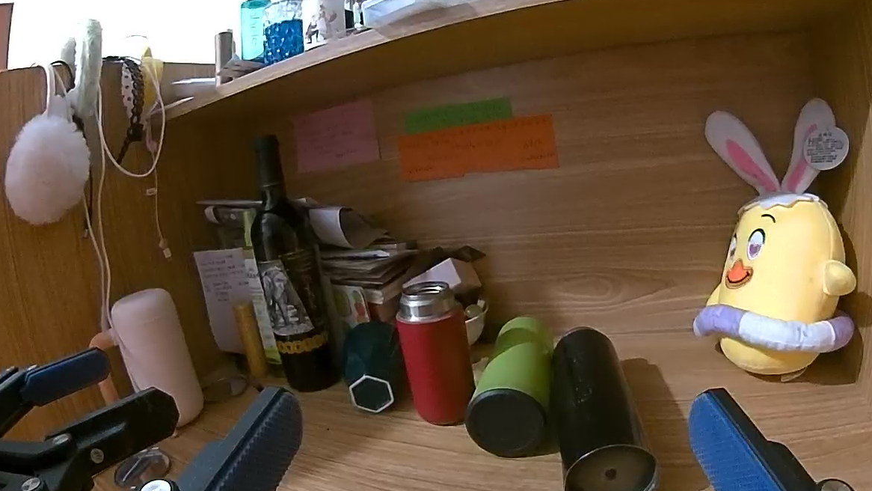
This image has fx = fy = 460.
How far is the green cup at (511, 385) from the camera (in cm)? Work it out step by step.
Physical size: about 5.7 cm
Edges: (480, 380), (549, 392)
Apparent size = sqrt((549 - 480)^2 + (392 - 380)^2) = 70 px
Depth = focal length * physical size / apparent size = 460 * 5.7 / 70 = 37.5 cm
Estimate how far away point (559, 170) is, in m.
0.548
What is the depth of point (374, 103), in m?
0.597
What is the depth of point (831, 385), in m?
0.356
